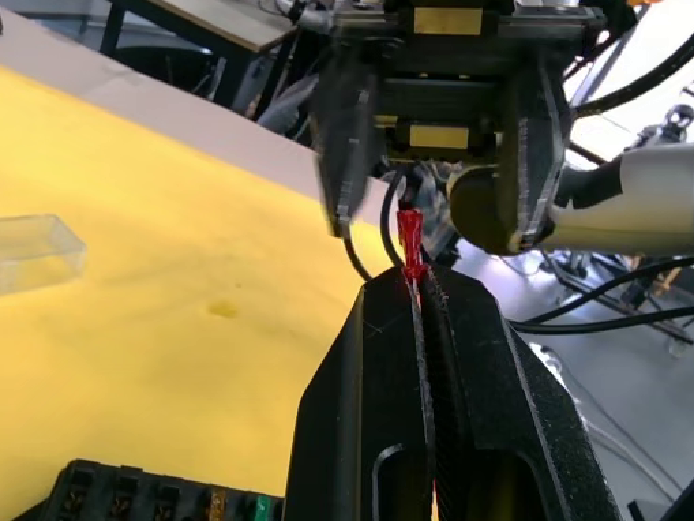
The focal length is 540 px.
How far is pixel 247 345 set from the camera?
1.061 ft

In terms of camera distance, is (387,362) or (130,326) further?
(130,326)

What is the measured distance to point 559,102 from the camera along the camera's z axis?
0.142m

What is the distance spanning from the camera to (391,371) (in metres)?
0.066

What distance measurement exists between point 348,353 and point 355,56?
0.115m

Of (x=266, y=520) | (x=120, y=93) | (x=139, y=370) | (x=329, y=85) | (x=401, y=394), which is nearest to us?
(x=401, y=394)

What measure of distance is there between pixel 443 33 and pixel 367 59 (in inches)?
0.95

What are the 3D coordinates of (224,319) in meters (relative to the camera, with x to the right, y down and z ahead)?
(-0.075, 0.036, 0.334)

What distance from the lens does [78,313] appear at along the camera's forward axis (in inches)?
11.28

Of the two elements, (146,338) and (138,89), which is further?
(138,89)

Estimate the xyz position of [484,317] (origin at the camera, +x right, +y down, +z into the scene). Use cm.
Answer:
(1.9, 0.8, 7.3)

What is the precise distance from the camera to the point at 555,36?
0.155 metres

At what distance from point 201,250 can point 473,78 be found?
26.4 centimetres

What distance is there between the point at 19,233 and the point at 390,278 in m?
0.272

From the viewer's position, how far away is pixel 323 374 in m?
0.073

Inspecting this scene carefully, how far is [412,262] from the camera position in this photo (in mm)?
89

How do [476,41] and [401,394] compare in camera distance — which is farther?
[476,41]

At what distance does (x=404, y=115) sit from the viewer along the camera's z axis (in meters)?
0.181

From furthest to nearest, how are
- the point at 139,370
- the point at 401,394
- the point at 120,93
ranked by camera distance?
the point at 120,93 → the point at 139,370 → the point at 401,394

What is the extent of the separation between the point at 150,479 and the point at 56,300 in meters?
0.134

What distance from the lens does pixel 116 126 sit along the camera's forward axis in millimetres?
505

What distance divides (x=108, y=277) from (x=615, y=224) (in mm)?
297

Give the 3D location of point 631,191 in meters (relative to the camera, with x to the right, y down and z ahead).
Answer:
(0.161, -0.039, 0.293)
